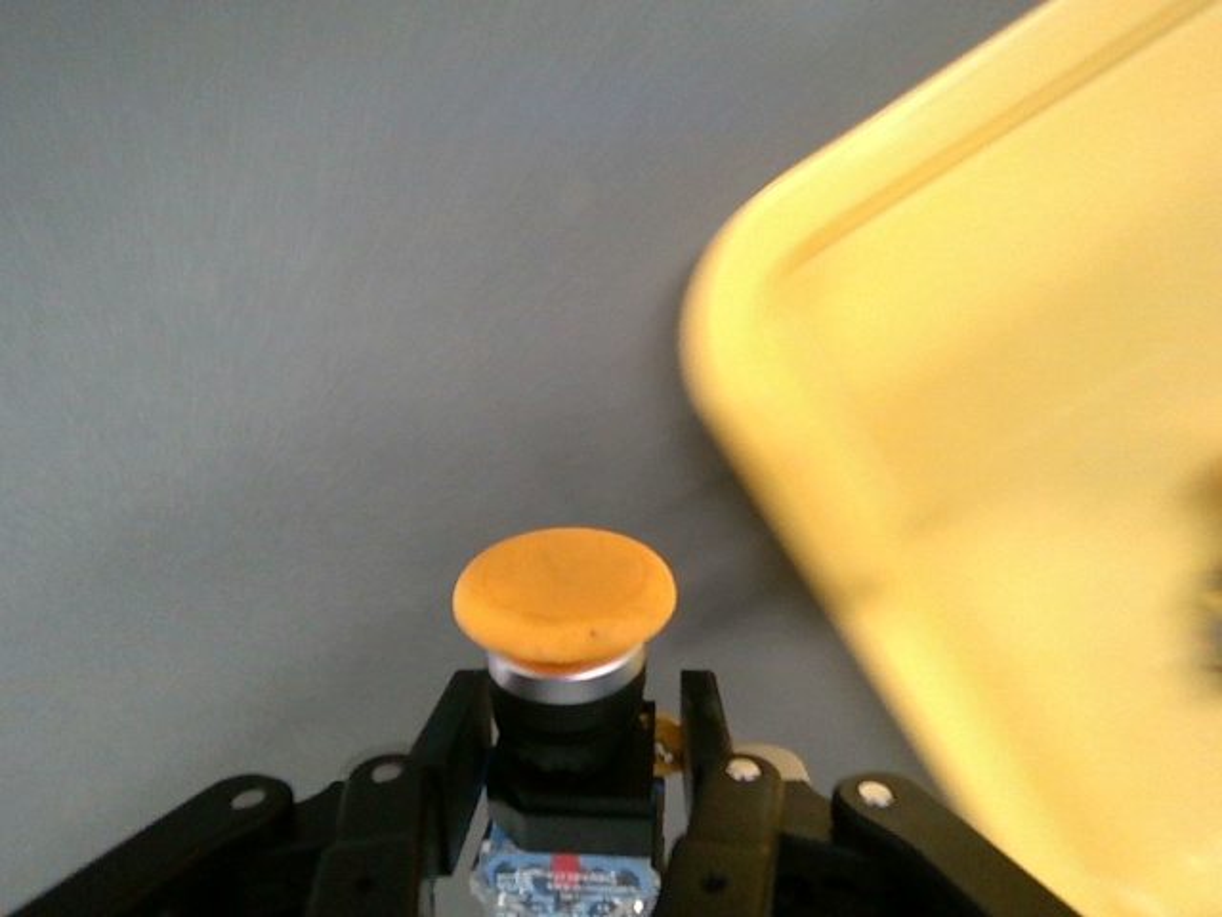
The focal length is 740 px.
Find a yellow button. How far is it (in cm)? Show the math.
Pixel: (558, 600)
Endpoints: (458, 621), (670, 575)
Size in the image = √((670 − 458)² + (621 − 575)²) = 217 px
Actual size ≈ 3.9 cm
Distance from the camera = focal length × actual size ÷ size in the image = 740 × 3.9 ÷ 217 = 13.3 cm
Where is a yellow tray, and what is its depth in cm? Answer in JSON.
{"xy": [951, 333], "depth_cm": 19.2}
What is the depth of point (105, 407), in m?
0.202
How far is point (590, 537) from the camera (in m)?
0.146
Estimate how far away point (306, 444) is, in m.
0.205
